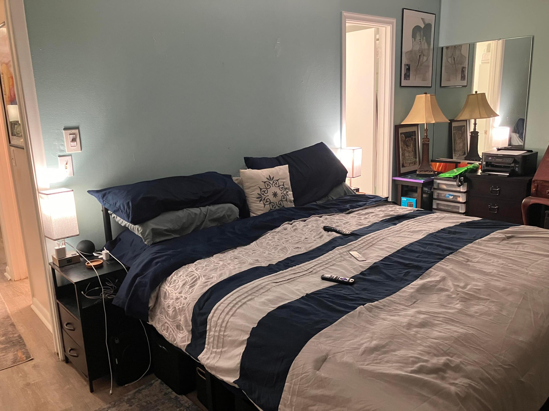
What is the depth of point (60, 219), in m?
2.300
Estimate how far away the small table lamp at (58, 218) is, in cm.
236.4
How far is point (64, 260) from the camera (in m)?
2.382
